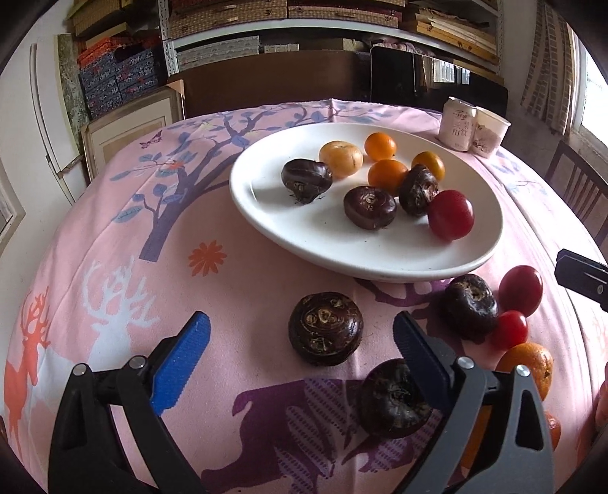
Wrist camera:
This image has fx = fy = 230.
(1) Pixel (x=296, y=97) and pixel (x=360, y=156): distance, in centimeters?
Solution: 93.4 centimeters.
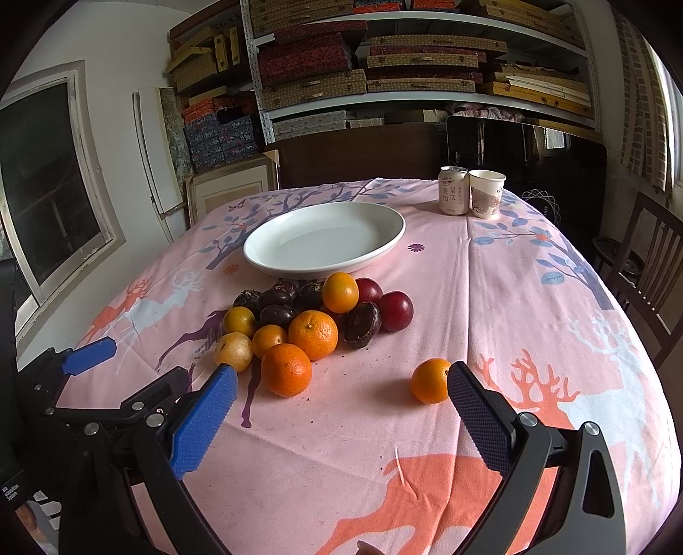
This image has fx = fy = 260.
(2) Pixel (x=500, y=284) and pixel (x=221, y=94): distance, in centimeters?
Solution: 181.0 centimeters.
